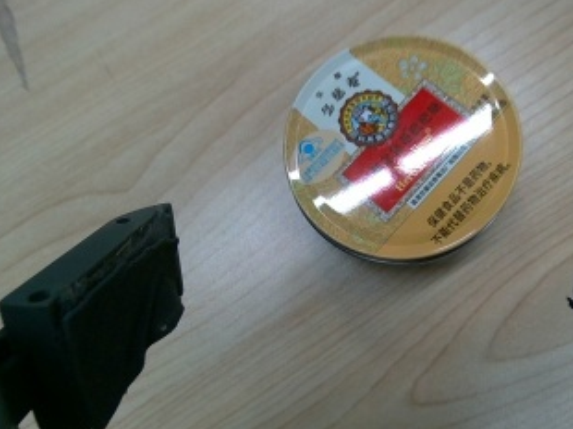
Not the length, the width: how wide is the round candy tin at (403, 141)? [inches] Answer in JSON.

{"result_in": 2.7}

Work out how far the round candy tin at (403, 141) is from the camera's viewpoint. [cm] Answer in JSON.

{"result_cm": 11.8}

